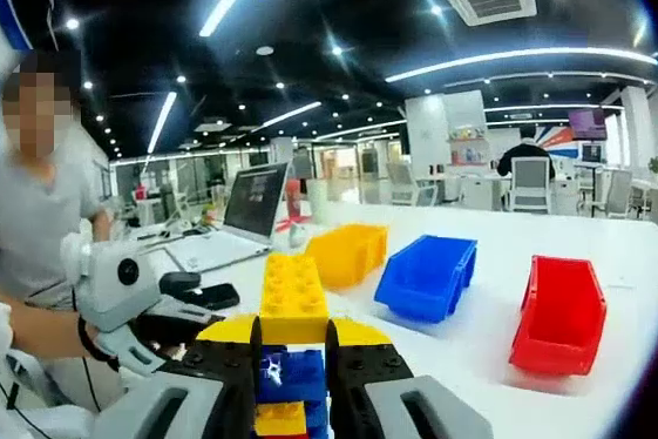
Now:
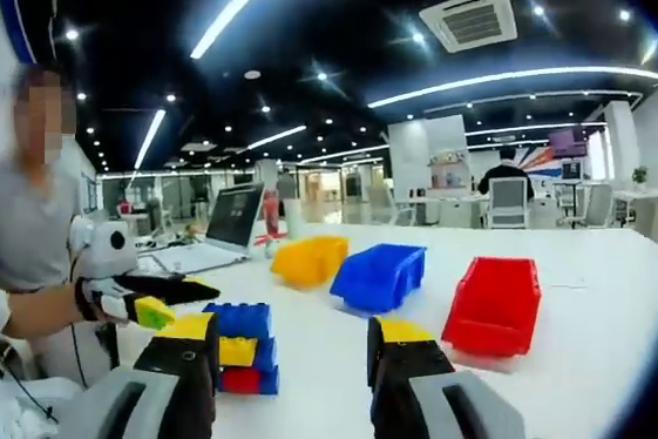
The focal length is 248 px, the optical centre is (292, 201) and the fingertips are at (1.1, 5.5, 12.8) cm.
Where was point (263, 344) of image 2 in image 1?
[314, 404]
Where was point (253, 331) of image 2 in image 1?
[303, 393]
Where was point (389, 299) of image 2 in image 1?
[444, 308]
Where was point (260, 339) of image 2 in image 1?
[311, 400]
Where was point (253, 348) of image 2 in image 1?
[303, 409]
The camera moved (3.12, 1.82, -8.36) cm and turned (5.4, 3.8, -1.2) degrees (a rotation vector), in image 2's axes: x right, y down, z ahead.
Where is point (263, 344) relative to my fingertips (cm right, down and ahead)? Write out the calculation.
Match in image 1: (314, 404)
Lens distortion: too large to triangulate
Depth by eye ≈ 18.7 cm
Right of the camera ≈ -2.6 cm
Down from the camera ≈ 12.3 cm
From the fingertips = (right, down, depth) - fingertips = (-2.6, 12.3, 18.7) - (1.1, 5.5, 12.8) = (-3.7, 6.8, 5.9) cm
Would closing now pinch that exact spot? no
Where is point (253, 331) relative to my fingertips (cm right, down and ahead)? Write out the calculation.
Match in image 1: (303, 393)
Lens distortion: too large to triangulate
Depth by eye ≈ 18.8 cm
Right of the camera ≈ -3.4 cm
Down from the camera ≈ 11.0 cm
From the fingertips = (right, down, depth) - fingertips = (-3.4, 11.0, 18.8) - (1.1, 5.5, 12.8) = (-4.5, 5.5, 6.0) cm
Would closing now pinch that exact spot? no
